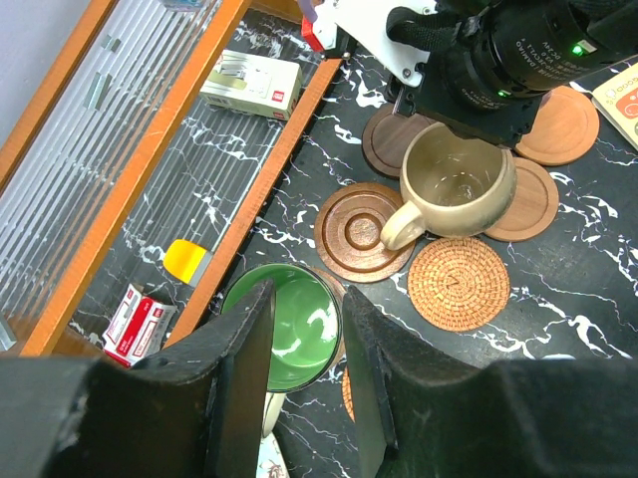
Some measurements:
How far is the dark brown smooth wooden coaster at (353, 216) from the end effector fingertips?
Approx. 28.4 cm.
